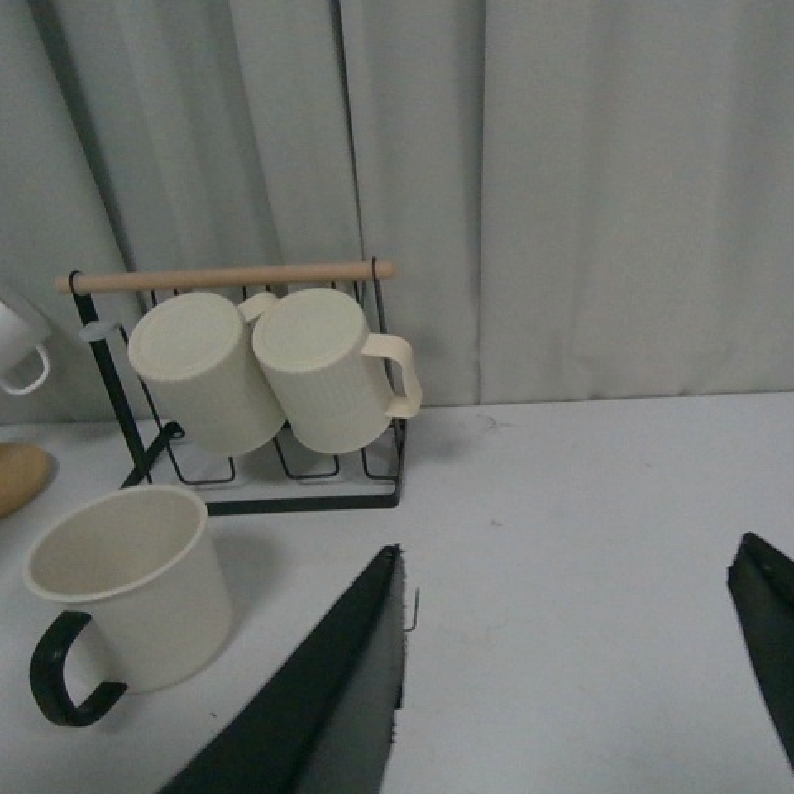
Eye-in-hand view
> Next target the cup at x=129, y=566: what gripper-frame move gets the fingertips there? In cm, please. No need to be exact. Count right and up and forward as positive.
[-24, -23, 24]
